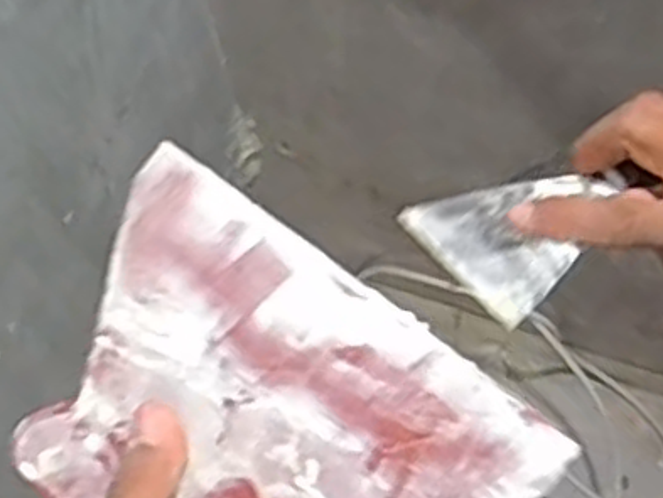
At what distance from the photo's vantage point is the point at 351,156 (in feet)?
3.738

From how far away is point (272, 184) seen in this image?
1.248 m

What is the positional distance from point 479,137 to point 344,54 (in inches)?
6.15

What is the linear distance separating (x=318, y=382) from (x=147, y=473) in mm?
63

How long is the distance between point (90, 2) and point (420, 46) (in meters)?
0.295

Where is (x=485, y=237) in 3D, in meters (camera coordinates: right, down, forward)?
(0.067, -0.005, 0.446)

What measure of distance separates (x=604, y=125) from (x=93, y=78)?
450 millimetres

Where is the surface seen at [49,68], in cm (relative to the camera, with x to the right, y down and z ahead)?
(-19.5, -12.5, 71.7)

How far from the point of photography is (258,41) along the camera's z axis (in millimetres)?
978

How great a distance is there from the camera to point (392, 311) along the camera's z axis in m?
0.345

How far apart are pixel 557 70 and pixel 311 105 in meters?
0.294

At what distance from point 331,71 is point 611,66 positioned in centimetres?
27.7

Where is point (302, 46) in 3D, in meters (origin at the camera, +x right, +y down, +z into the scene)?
(-0.027, -0.190, 0.963)

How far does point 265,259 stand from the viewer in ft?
1.178

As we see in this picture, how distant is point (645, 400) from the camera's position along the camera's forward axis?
1.457 metres

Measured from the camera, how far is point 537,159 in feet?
3.248

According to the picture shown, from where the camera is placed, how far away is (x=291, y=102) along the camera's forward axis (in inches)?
41.85

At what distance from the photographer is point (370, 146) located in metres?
1.101
